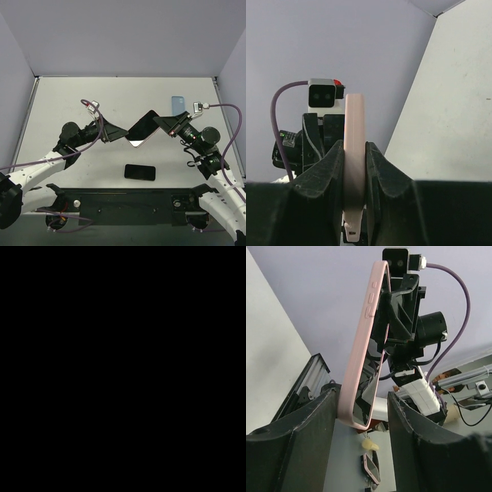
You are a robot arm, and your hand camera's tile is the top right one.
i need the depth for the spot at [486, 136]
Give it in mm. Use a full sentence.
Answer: From where the picture was taken, the spot at [486, 136] is about 458 mm away.
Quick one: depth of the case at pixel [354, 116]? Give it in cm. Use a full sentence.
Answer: Along the camera's viewing axis, the case at pixel [354, 116] is 13.8 cm out.
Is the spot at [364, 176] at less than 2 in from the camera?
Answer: nope
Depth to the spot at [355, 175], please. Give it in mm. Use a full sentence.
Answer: The spot at [355, 175] sits 119 mm from the camera.
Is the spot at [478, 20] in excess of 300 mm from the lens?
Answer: yep
